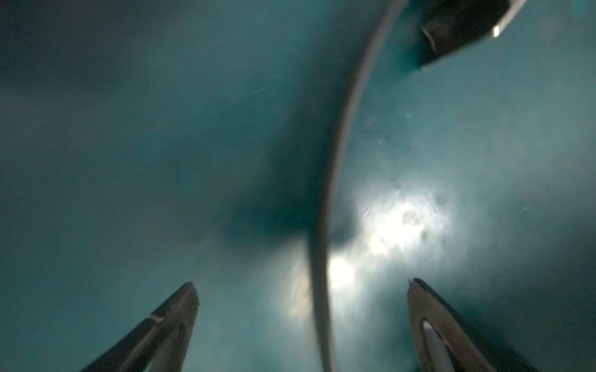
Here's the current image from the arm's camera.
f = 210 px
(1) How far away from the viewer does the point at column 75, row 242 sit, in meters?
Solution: It's about 0.117 m away.
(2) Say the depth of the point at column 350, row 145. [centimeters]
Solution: Maybe 11.7 cm.
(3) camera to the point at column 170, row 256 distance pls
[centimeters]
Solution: The camera is 12.0 cm from the point at column 170, row 256.
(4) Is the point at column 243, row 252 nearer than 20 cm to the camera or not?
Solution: yes
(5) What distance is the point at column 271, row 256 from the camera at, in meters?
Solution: 0.124 m from the camera.
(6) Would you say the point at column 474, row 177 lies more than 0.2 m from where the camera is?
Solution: no
